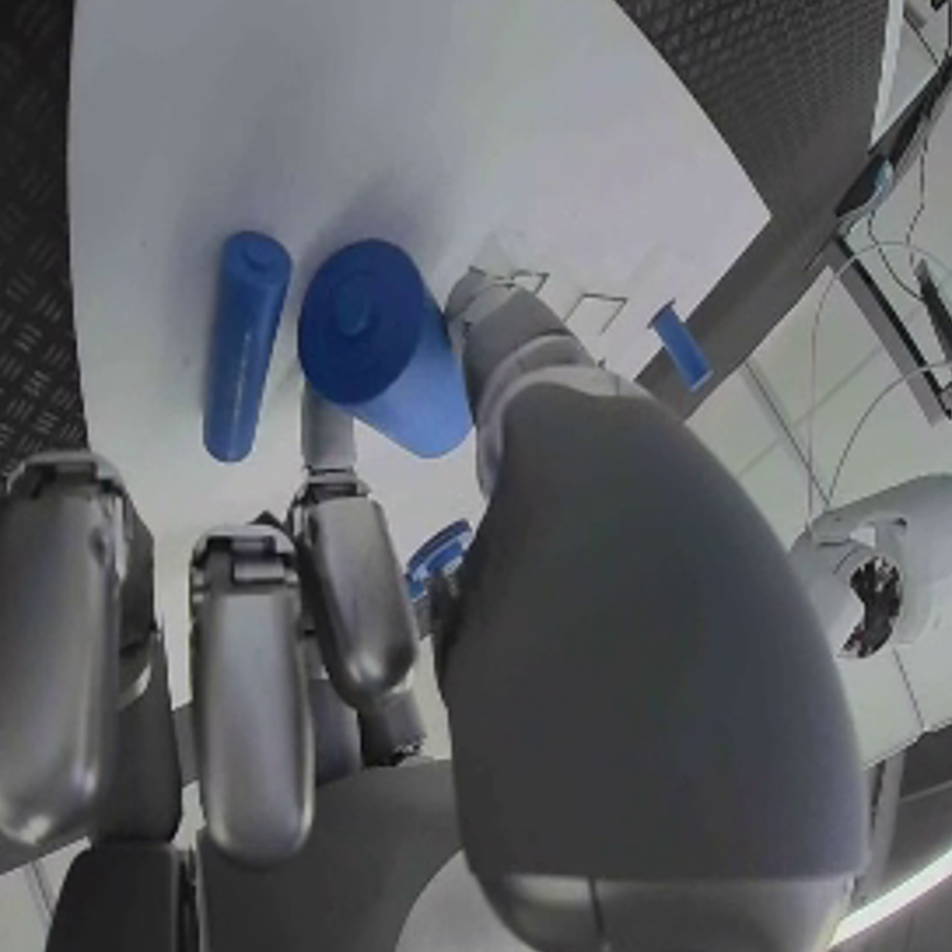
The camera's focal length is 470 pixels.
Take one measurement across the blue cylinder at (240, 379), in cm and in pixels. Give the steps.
True span ~ 4.8 cm
Edge pixels: (230, 461), (259, 235)
Apparent span = sqrt((259 - 230)**2 + (461 - 235)**2) = 228 px
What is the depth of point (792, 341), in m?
1.255
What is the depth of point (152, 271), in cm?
7.8
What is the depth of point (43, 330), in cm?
7.4
